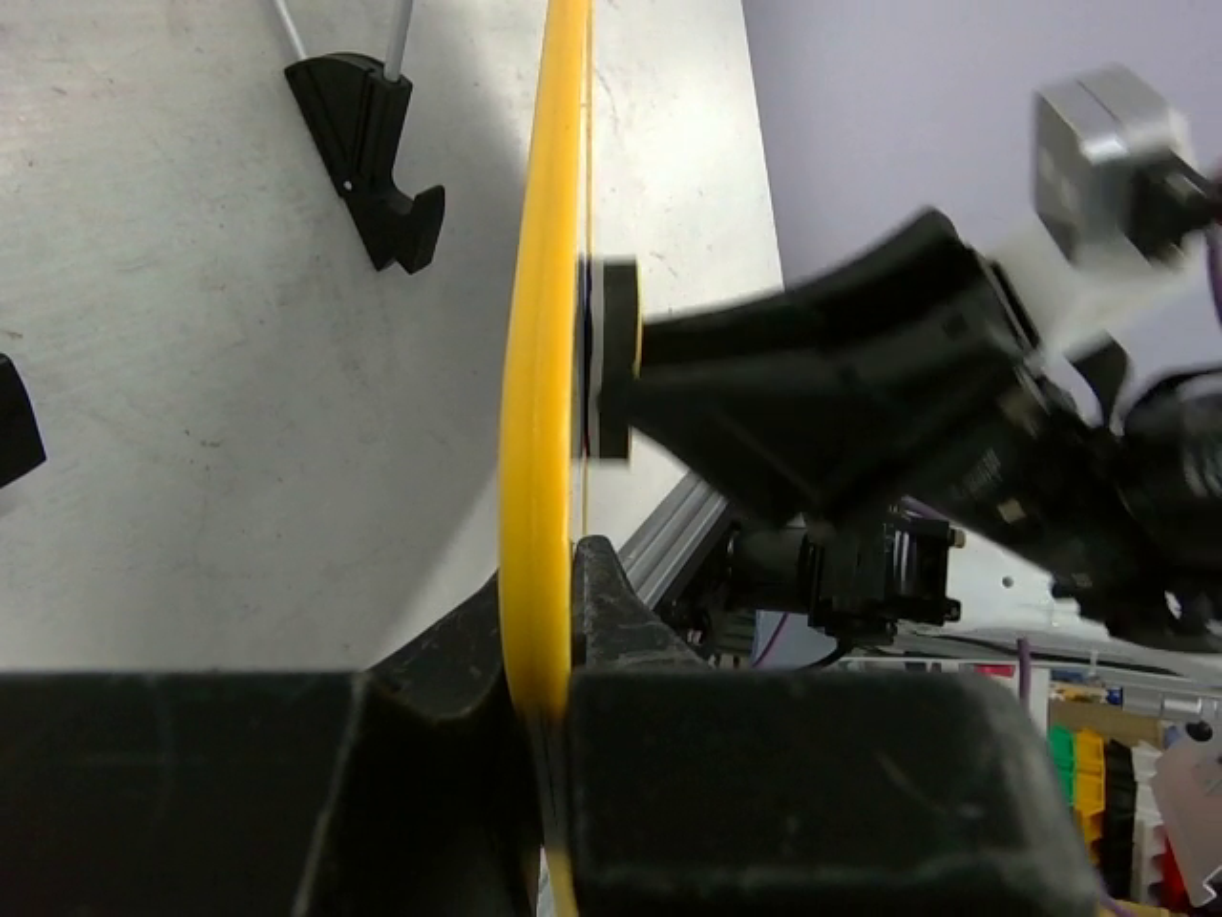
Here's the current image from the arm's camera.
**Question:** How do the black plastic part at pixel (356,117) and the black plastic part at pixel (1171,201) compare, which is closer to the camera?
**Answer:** The black plastic part at pixel (1171,201).

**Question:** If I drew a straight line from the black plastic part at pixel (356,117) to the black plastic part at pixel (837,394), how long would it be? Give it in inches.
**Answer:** 7.0 inches.

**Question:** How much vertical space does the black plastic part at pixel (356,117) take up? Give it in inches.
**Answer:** 1.4 inches.

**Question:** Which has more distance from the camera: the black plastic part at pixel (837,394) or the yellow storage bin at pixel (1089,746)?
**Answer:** The yellow storage bin.

